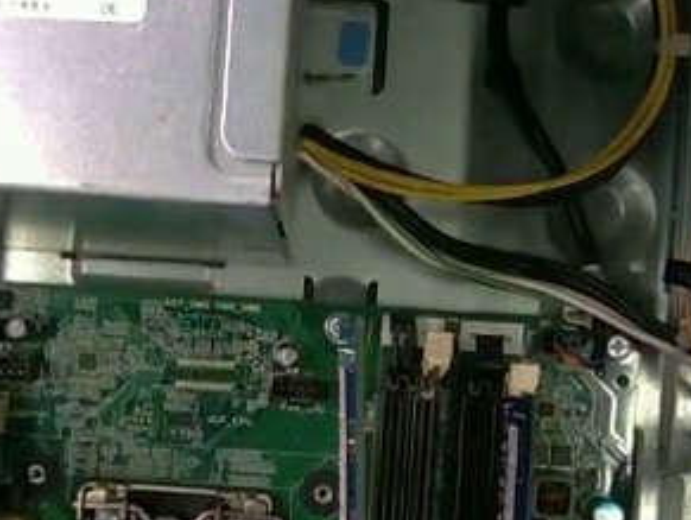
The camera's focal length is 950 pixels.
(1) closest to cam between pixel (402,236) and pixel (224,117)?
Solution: pixel (224,117)
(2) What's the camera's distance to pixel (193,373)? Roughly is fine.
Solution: approx. 10 in
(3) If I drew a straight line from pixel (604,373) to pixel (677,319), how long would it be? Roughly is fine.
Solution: approx. 1 in
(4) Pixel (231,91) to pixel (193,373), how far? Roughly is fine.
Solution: approx. 6 in
